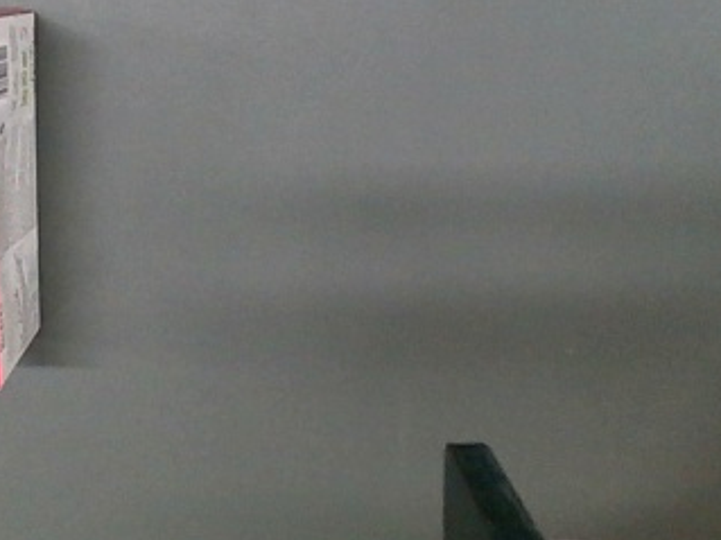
The distance between the lens and the point at column 231, row 82 is fifty-two centimetres.
In camera coordinates, the point at column 301, row 538 has a depth of sixty-two centimetres.
The vector from the point at column 496, row 344 to the point at column 211, row 392 has a length of nineteen centimetres.
Relative to the camera, the point at column 496, row 344 sits at a depth of sixty centimetres.
From the look of it, the point at column 211, row 392 is fifty-eight centimetres from the camera.
The distance between the lens and the point at column 405, row 114 is fifty-four centimetres.
The point at column 369, row 306 sits fifty-eight centimetres from the camera.
The estimated depth of the point at column 661, row 28 from the camera is fifty-five centimetres.
